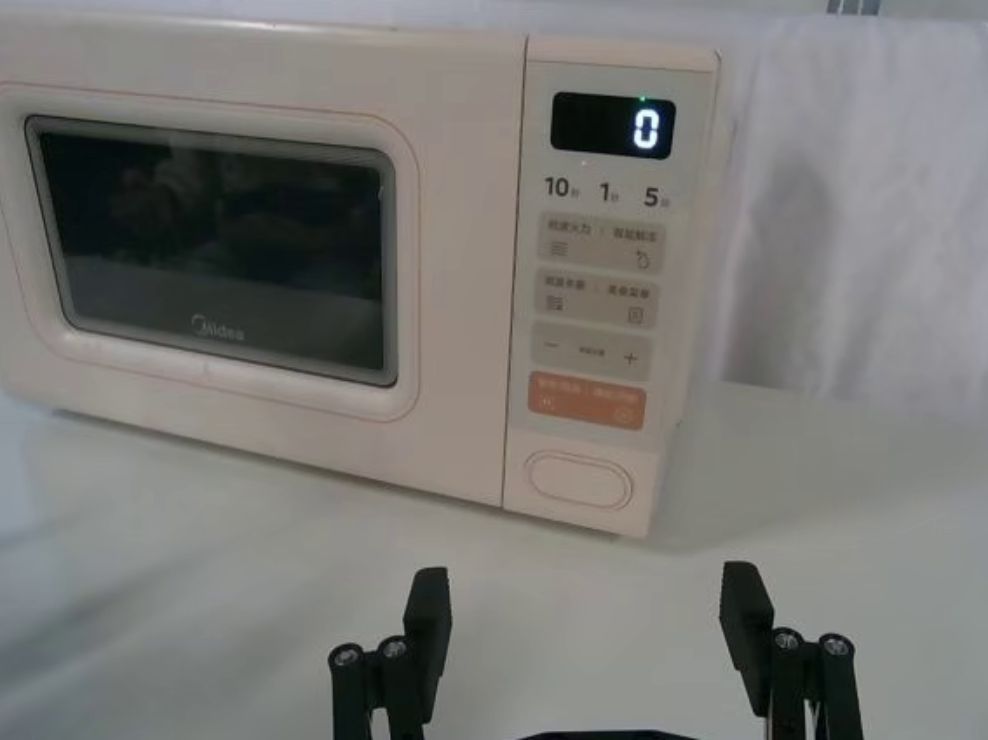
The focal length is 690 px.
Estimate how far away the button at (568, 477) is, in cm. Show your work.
Actual size ~ 5.7 cm
Endpoints: (525, 471), (632, 488)
Size in pixels = sqrt((632 - 525)**2 + (488 - 471)**2) = 108 px
Distance from the camera = focal length * actual size / size in pixels = 690 * 5.7 / 108 = 36.4 cm
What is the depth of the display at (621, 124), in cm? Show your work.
Actual size ~ 5.2 cm
Endpoints: (553, 119), (673, 129)
Size in pixels = sqrt((673 - 553)**2 + (129 - 119)**2) = 120 px
Distance from the camera = focal length * actual size / size in pixels = 690 * 5.2 / 120 = 29.9 cm
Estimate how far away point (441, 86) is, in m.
0.304
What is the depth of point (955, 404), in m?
0.633
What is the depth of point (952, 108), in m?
0.560
